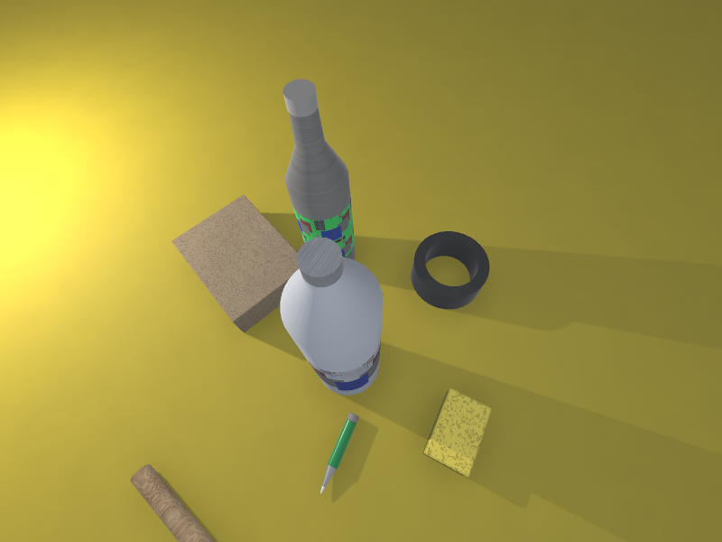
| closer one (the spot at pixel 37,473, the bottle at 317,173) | The bottle at 317,173. |
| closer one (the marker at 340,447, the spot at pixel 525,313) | The marker at 340,447. |
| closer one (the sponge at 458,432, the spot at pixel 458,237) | The sponge at 458,432. |
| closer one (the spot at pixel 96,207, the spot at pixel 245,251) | The spot at pixel 245,251. |
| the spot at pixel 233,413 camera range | 49.1 centimeters. |
